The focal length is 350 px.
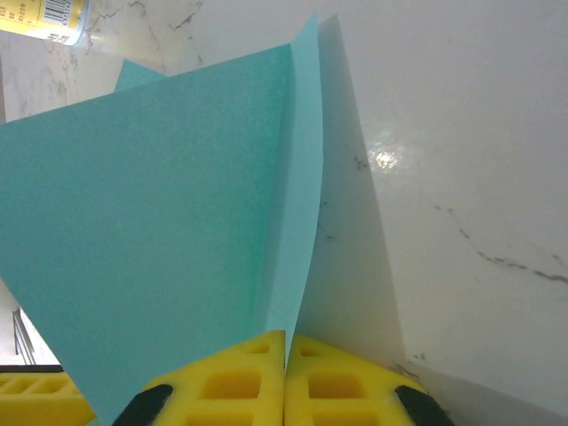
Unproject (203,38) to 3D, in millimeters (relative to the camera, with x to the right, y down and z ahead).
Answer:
(-26, -58, 114)

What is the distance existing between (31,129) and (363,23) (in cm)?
8.2

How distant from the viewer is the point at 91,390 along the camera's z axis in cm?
9.8

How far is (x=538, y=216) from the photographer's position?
0.054m

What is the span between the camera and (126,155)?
89 millimetres

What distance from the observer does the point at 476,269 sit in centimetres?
6.2

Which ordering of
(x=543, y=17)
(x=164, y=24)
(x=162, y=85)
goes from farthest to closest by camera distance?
(x=164, y=24), (x=162, y=85), (x=543, y=17)

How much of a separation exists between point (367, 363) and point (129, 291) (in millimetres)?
65

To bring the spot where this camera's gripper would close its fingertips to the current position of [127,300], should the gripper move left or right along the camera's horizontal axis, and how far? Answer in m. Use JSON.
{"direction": "left", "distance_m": 0.044}

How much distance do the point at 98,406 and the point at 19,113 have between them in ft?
1.260

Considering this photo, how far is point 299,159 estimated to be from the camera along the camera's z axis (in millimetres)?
89

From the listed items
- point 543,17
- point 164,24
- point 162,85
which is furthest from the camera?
point 164,24

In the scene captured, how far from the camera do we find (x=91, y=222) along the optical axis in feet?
0.298

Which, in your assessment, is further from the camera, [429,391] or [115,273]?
[115,273]

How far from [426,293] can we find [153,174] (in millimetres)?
71

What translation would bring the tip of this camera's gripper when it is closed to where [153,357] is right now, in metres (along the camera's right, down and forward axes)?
(-0.038, 0.005, 0.007)

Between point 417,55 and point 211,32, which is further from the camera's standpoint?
point 211,32

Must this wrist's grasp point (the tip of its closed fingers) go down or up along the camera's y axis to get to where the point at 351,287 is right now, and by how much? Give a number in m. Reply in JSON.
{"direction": "up", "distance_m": 0.019}

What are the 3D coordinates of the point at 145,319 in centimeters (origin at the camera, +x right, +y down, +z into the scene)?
(-3.9, 2.9, 9.8)

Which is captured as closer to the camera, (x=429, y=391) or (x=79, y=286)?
(x=429, y=391)

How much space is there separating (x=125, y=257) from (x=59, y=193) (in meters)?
0.023

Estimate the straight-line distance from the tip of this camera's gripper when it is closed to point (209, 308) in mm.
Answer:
25

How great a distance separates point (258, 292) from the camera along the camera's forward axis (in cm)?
10.3

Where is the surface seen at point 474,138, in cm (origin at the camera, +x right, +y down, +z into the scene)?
(3.3, -1.3, 6.0)

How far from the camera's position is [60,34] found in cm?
19.8

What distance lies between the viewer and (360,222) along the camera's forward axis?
0.078 meters

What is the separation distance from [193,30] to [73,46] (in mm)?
144
